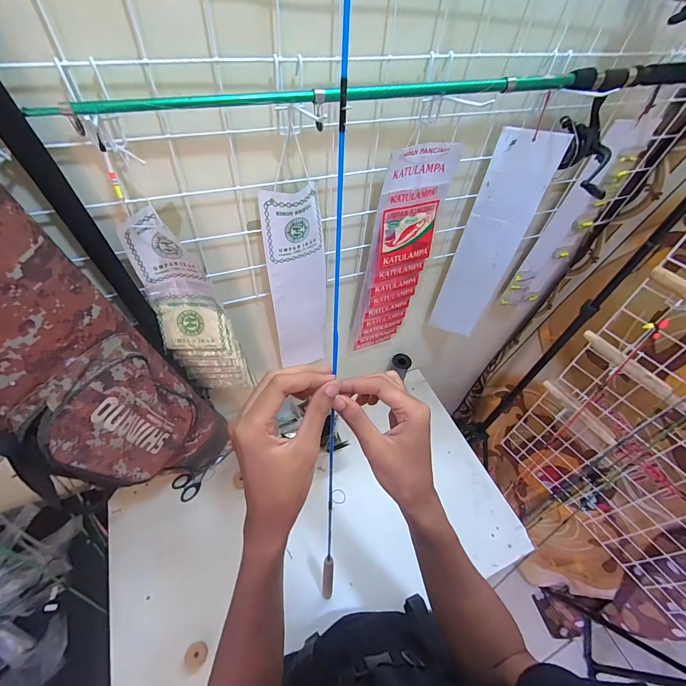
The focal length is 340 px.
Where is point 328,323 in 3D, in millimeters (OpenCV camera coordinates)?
(-30, -38, 678)

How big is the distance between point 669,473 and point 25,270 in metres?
1.135

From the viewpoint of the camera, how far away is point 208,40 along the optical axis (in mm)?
304

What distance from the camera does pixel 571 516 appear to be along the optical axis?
38.71 inches

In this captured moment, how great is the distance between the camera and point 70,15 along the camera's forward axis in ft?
0.872

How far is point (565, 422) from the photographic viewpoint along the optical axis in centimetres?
88.8

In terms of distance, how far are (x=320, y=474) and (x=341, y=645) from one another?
13.35 inches

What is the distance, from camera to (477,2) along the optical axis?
36.6 centimetres

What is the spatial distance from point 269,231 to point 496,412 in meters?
0.968

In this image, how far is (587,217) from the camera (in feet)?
2.225

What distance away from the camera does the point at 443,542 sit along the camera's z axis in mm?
316

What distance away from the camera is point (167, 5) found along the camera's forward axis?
0.280 meters

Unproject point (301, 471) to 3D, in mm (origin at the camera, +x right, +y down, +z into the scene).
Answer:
(-33, 102, 268)

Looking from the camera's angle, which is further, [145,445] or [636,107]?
[636,107]

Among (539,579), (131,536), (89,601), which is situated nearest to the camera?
(89,601)

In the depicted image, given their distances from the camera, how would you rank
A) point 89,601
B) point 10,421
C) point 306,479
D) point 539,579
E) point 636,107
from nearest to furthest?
point 306,479
point 10,421
point 636,107
point 89,601
point 539,579

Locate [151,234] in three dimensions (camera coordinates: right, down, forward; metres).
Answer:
(-0.226, -0.127, 0.397)

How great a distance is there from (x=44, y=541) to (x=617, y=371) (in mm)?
1188

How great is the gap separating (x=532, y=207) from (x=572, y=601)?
1.335 meters

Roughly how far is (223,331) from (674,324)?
0.873 meters

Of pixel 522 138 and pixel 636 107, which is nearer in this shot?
pixel 522 138

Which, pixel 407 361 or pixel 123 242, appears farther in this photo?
pixel 407 361

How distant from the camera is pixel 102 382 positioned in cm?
38.0
